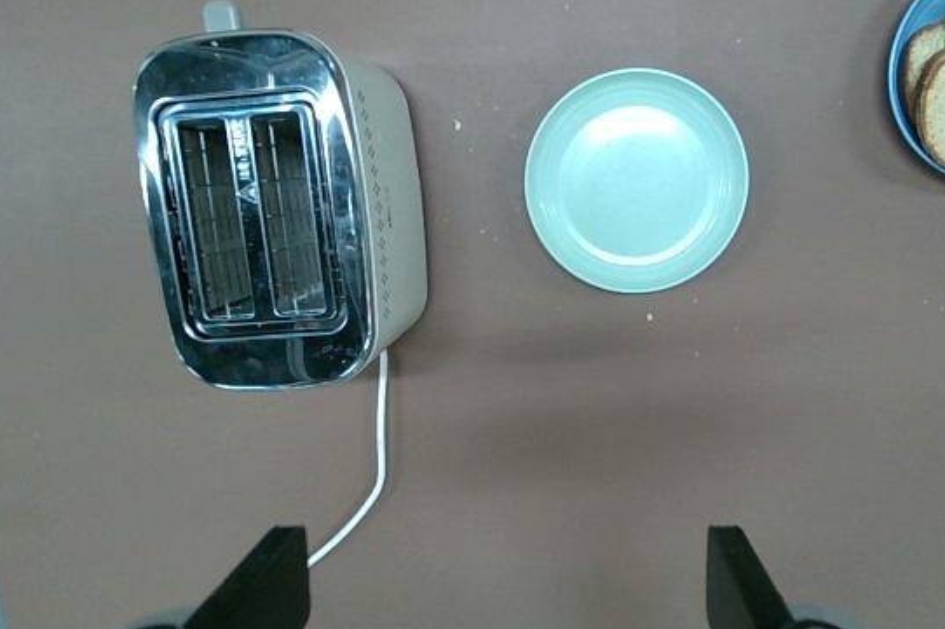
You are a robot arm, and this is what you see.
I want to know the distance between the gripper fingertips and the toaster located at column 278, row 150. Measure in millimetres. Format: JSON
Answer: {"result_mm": 390}
